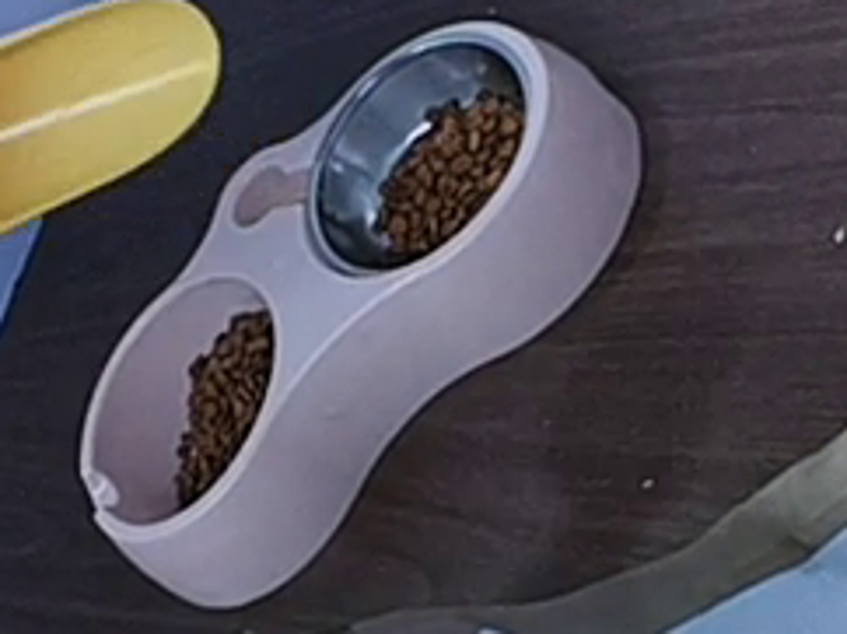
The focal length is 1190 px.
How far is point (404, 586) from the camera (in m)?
0.464
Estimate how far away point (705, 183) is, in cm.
46.1
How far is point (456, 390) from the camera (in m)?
0.493
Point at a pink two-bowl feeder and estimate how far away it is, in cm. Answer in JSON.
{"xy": [383, 327], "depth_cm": 47.3}
